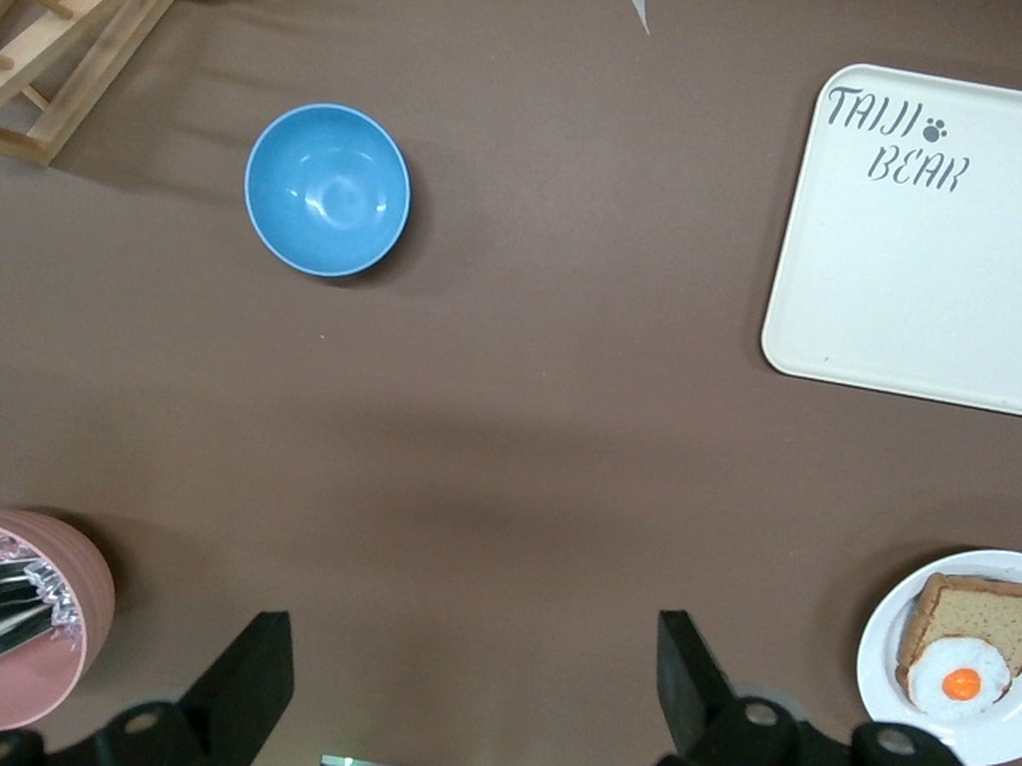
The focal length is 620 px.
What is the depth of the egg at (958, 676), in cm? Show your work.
Actual span ≈ 8.7 cm
Edge pixels: (924, 711), (991, 644)
Span in the image = sqrt((991 - 924)^2 + (711 - 644)^2) = 95 px
Depth = focal length * actual span / span in the image = 620 * 8.7 / 95 = 56.8 cm
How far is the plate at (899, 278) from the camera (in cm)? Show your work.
Actual span ≈ 26.7 cm
Edge pixels: (888, 392), (942, 79)
Span in the image = sqrt((942 - 888)^2 + (392 - 79)^2) = 318 px
Depth = focal length * actual span / span in the image = 620 * 26.7 / 318 = 52.1 cm
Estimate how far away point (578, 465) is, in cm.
58.3
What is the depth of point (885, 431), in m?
0.570
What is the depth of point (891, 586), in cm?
59.4
